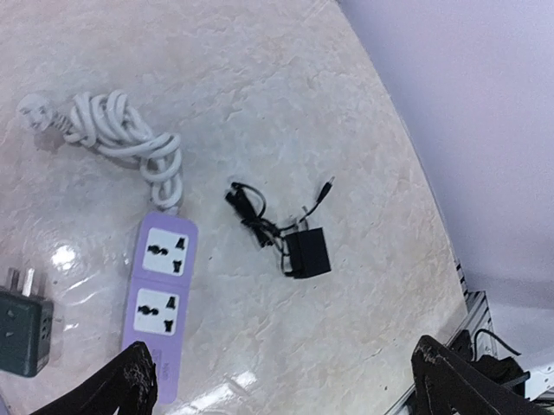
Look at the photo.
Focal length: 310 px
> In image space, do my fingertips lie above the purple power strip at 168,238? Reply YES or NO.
NO.
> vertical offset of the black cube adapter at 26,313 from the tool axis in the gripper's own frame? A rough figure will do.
The TCP, moving up or down in the tool frame to center on the black cube adapter at 26,313, needs to go 4 cm down.
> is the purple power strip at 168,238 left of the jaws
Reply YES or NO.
YES
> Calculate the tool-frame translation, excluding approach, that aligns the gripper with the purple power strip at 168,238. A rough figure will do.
The gripper should go 9 cm to the left and 4 cm down.
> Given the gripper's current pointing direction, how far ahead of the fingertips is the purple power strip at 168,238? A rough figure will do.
Around 14 cm to go.
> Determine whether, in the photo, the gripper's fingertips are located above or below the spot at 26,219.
The gripper's fingertips appear below the spot at 26,219 in the photo.
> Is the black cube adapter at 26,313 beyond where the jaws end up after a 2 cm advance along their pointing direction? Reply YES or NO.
YES
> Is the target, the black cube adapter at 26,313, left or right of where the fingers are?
Left for the black cube adapter at 26,313.
